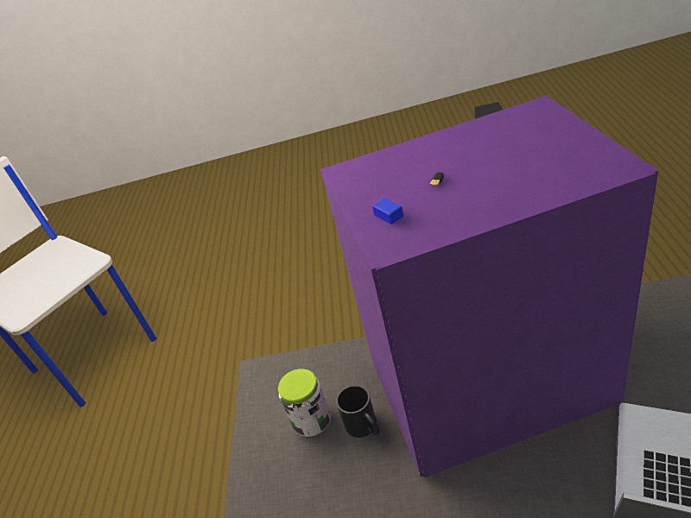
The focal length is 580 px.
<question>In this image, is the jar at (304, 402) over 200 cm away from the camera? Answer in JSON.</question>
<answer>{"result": false}</answer>
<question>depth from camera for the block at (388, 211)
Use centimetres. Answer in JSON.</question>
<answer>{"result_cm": 84.5}</answer>
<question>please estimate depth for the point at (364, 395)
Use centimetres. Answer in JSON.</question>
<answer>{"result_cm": 122.0}</answer>
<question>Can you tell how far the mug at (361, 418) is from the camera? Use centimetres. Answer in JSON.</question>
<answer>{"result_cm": 117.6}</answer>
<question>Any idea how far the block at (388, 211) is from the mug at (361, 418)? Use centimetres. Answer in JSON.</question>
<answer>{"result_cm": 51.4}</answer>
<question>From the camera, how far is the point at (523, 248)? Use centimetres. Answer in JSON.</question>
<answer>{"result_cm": 83.2}</answer>
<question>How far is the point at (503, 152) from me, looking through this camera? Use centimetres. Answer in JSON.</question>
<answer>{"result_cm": 93.8}</answer>
